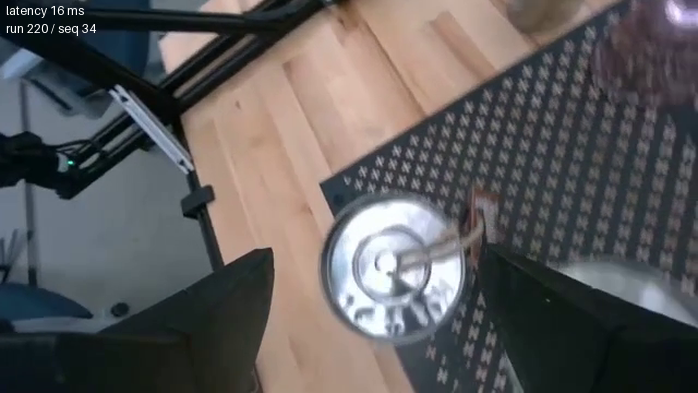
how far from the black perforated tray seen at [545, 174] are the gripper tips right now 7.4 in
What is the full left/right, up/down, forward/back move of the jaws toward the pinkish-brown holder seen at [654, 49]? right: 6.9 in; up: 2.6 in; forward: 5.3 in
